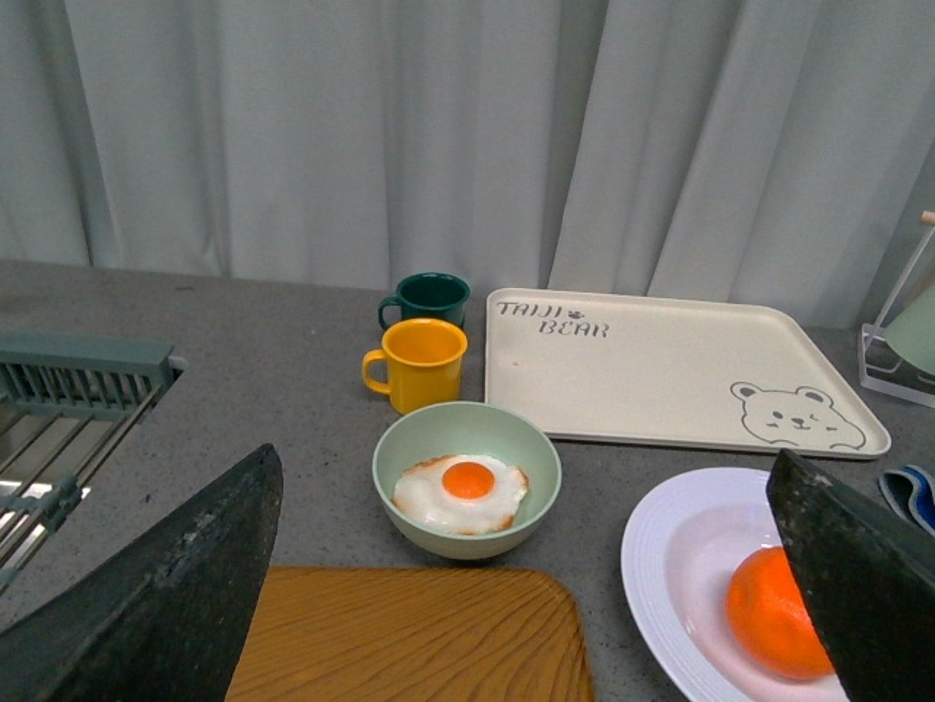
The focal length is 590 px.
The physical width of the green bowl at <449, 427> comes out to 0.128 m.
